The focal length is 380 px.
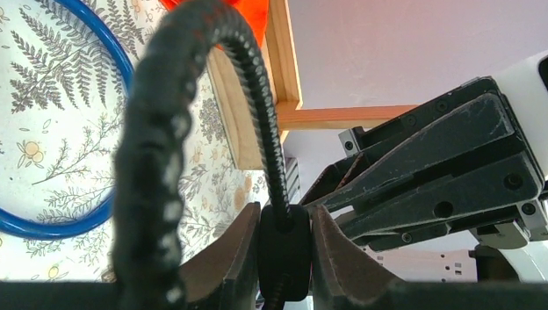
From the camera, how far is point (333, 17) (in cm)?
72.9

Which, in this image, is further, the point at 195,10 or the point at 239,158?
the point at 239,158

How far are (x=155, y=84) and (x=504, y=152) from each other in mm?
176

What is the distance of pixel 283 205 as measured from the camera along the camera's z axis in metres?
0.119

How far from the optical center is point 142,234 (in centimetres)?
4.5

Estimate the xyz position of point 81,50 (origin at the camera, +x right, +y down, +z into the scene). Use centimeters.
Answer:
(-15.6, -8.4, 31.2)

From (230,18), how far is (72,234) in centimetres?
28.4

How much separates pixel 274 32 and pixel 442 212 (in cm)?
56.6

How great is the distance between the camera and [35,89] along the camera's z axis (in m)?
0.275

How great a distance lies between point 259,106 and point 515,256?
0.397 m

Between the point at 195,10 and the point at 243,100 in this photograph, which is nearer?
the point at 195,10

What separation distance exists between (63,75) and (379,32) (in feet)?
1.917

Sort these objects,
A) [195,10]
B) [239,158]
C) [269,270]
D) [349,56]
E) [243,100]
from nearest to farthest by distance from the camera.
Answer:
[195,10], [269,270], [243,100], [239,158], [349,56]

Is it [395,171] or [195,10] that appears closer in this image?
[195,10]

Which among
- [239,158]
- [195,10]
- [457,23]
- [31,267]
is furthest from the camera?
[457,23]

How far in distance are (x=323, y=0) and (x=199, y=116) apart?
0.389 meters

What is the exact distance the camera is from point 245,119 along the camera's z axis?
0.534m

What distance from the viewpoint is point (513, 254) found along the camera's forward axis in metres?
0.370

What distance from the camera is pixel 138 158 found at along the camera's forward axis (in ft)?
0.150

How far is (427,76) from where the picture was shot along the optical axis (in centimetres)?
72.9

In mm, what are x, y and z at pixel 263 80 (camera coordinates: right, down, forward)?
(-2, -17, 86)

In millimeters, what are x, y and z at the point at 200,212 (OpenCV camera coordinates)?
(-93, 74, 488)

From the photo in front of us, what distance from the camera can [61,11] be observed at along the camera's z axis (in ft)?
0.968
